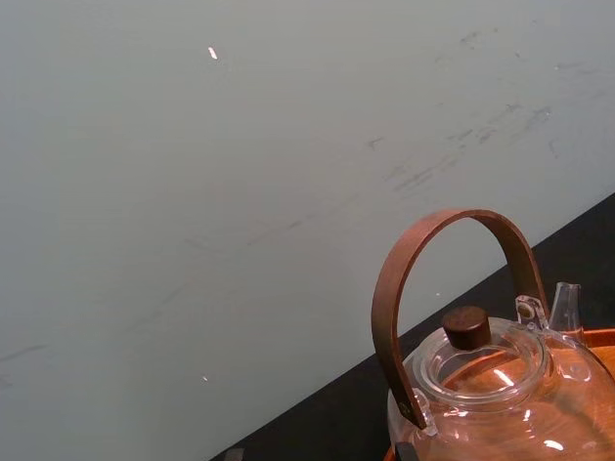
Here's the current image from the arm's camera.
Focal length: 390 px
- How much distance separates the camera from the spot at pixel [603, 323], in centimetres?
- 30.1 cm
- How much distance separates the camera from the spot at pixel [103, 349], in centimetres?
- 37.9 cm
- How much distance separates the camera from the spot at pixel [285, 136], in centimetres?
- 38.8 cm
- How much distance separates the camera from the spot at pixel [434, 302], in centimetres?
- 46.6 cm
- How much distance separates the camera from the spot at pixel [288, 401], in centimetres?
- 44.3 cm
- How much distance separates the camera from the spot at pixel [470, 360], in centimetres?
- 22.0 cm
